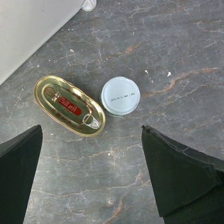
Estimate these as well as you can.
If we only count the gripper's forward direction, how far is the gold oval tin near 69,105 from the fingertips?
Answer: Around 14.2 cm
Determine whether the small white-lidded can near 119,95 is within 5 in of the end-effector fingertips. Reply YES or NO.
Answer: NO
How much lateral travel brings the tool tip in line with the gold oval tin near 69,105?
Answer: 4.2 cm to the left
